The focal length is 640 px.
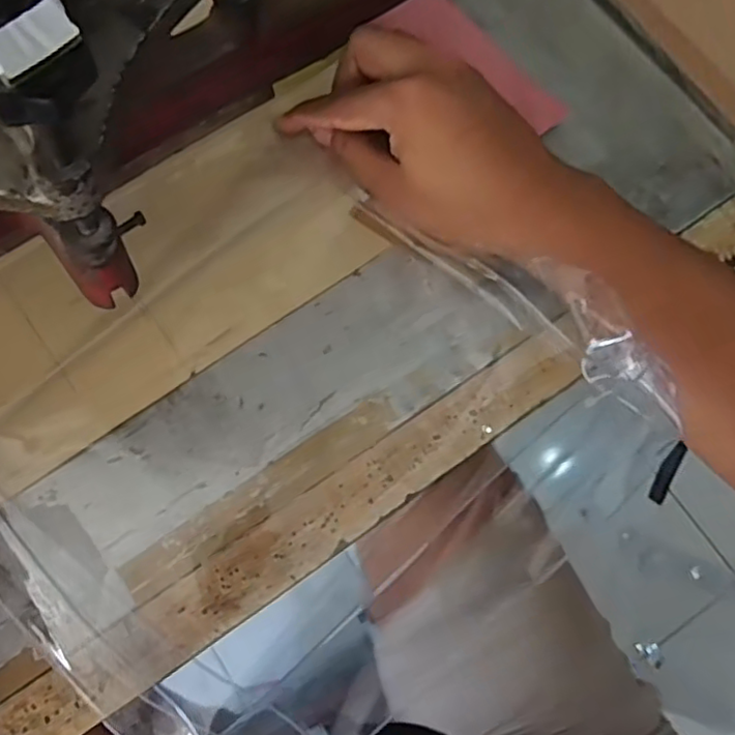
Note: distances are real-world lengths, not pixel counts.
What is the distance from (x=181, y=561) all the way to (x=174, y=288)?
0.150 meters

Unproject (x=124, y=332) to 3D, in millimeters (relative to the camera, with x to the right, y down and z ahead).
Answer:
(-134, -19, 336)

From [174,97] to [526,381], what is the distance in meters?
0.237

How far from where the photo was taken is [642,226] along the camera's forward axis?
0.370 meters

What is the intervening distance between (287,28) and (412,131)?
85 mm

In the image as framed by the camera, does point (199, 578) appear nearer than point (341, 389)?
Yes

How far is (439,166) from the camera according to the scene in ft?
1.124

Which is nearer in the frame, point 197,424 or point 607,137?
point 197,424

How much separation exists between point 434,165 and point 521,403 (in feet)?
0.449

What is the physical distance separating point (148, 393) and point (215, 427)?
0.040 meters

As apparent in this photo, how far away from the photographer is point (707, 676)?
1.270 meters

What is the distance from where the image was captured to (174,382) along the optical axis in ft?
1.091

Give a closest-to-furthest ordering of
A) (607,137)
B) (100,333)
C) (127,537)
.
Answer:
(127,537) < (100,333) < (607,137)

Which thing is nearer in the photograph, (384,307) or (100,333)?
(100,333)

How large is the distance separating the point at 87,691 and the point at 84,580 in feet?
0.171

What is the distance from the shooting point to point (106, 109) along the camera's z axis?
0.229m

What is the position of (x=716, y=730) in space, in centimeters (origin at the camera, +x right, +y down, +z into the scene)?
(61.5, 66.4, 125.4)

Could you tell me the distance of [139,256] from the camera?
35.2cm

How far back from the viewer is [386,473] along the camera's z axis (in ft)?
1.139

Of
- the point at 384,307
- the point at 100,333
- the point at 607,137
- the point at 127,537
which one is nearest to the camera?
the point at 127,537

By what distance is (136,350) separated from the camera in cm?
33.4

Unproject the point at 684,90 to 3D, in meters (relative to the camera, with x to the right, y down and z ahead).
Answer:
(0.190, -0.170, 0.461)

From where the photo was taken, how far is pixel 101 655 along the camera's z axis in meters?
0.281
